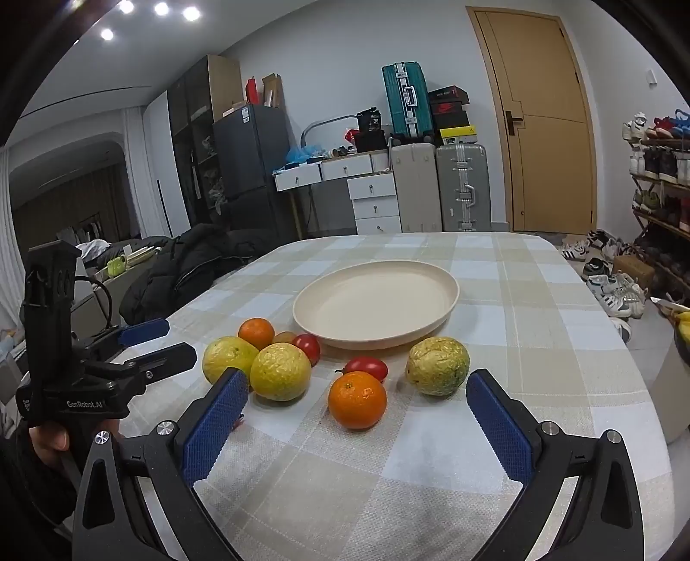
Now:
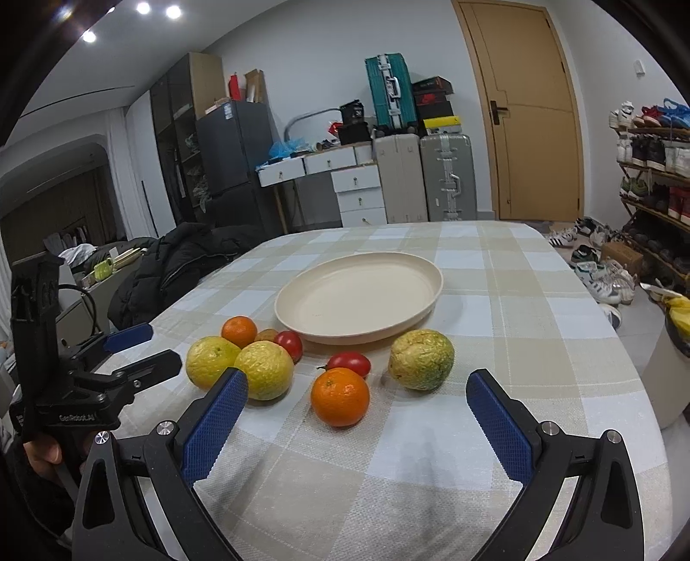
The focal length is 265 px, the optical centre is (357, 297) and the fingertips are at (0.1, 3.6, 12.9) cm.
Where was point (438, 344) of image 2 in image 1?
[455, 351]
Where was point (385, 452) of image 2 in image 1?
[400, 455]
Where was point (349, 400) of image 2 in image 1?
[366, 403]
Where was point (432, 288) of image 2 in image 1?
[448, 297]
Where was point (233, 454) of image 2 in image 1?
[246, 453]
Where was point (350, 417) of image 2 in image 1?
[367, 420]
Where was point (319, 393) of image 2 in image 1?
[338, 395]
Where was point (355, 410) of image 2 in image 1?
[371, 413]
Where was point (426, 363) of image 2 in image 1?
[443, 369]
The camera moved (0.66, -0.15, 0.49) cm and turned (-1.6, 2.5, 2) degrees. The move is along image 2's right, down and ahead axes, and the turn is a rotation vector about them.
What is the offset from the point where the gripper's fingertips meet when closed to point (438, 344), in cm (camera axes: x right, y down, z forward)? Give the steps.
Same point in image 1: (455, 351)
Lens distortion: small
With the camera's turn undone = (455, 351) rotated by (1.6, -2.5, -2) degrees = (443, 339)
Disparity in x = 443 - 438 = 5 px, too small to triangulate
Depth by eye ≈ 17.7 cm
Right of the camera ≈ 5.6 cm
Down from the camera ≈ 3.2 cm
Offset = (right, down, depth) - fingertips = (5.6, 3.2, 17.7) - (0.1, 3.6, 12.9) = (5.5, -0.4, 4.8) cm
Would closing now pinch that exact spot? no
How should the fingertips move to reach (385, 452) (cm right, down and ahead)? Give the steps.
Same point in image 1: (400, 455)
Lens distortion: too large to triangulate
Depth by eye ≈ 14.9 cm
Right of the camera ≈ 1.8 cm
Down from the camera ≈ 10.0 cm
Offset = (right, down, depth) - fingertips = (1.8, 10.0, 14.9) - (0.1, 3.6, 12.9) = (1.7, 6.4, 2.0) cm
Would closing now pinch that exact spot? no
